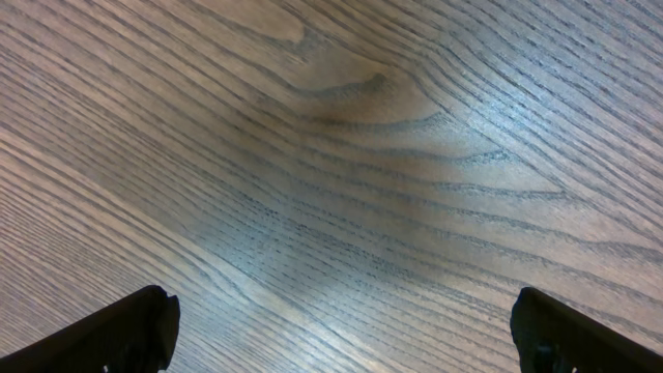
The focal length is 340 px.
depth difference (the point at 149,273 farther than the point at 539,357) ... 10.3 cm
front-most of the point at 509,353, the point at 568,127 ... the point at 568,127
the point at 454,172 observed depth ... 14.7 cm
